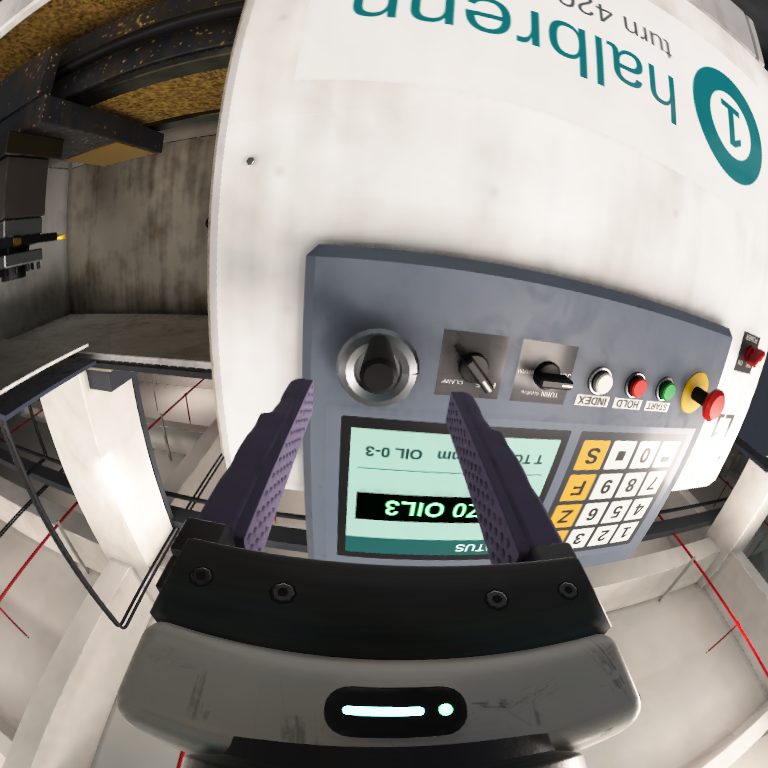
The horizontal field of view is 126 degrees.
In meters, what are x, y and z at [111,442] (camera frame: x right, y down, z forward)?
(-2.247, 0.482, 2.238)

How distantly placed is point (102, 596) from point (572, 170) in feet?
13.800

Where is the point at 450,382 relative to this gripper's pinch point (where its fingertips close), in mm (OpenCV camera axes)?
(60, -10, 135)

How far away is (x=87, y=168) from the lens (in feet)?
3.814

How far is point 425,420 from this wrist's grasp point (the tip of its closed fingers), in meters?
0.157

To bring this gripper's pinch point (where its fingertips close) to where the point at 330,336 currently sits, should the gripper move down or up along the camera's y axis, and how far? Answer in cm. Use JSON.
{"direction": "up", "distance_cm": 4.8}

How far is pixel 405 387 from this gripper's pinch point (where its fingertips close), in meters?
0.098

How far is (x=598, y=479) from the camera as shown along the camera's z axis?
353mm

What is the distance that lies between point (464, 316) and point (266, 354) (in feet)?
0.601

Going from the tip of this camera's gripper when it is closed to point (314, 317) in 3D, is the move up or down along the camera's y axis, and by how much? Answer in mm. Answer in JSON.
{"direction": "up", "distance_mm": 63}

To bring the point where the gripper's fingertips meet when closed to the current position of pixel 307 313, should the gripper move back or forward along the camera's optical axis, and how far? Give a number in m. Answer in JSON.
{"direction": "forward", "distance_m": 0.117}

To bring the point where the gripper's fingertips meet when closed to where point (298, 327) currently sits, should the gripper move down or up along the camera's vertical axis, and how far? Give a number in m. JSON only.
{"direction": "up", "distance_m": 0.059}

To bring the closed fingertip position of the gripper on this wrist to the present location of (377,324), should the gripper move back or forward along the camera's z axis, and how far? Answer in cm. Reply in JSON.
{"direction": "forward", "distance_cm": 11.6}

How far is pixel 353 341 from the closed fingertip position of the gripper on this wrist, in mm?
95

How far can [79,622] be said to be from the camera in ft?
5.943

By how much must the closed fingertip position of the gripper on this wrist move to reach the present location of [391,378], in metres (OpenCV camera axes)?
(0.005, -0.011, 0.024)

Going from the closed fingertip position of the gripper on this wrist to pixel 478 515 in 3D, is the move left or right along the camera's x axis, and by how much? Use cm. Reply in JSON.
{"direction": "right", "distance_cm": 3.2}

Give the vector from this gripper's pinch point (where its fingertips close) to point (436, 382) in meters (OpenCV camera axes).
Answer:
(0.047, -0.010, 0.135)

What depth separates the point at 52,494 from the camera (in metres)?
3.958

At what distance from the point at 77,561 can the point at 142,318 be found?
174.84 inches
